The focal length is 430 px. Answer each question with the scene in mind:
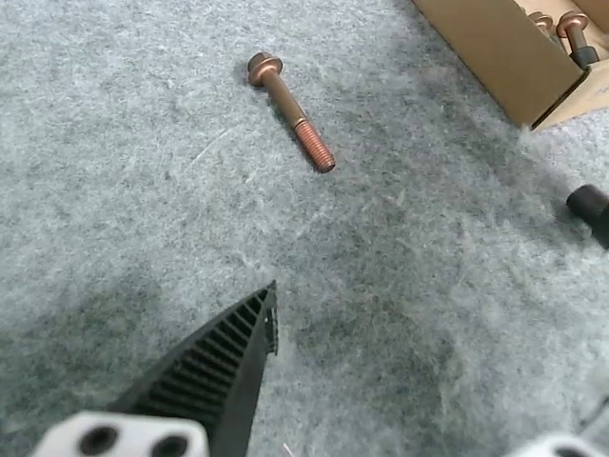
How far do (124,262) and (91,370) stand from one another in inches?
1.73

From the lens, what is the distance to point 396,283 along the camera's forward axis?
0.666 ft

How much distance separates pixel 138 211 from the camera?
0.633 ft

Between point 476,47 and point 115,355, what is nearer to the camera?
point 115,355

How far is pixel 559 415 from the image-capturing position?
0.185m

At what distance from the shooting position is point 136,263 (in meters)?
0.181

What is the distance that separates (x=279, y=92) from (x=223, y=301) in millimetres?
121

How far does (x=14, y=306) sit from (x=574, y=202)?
0.275m

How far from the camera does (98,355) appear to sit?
0.162 metres

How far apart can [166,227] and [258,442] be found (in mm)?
97

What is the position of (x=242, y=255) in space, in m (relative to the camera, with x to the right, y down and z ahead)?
(-0.028, 0.013, 0.193)

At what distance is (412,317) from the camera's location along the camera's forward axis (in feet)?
0.642

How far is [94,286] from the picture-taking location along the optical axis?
0.174 meters

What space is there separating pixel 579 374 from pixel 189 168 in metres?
0.206

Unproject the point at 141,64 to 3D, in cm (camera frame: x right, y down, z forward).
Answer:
(-9.1, -9.0, 23.9)

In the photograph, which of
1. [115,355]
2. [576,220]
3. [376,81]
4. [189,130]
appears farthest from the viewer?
[376,81]

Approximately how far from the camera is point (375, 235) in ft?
0.701

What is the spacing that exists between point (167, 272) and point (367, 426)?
4.03 inches

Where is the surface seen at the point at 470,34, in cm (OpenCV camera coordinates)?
(10.9, -12.7, 28.4)

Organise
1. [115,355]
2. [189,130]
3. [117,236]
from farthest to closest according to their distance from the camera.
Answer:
[189,130], [117,236], [115,355]

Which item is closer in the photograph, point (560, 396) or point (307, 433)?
point (307, 433)

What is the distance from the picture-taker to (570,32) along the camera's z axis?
317 mm

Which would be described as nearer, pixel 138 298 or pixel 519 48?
pixel 138 298
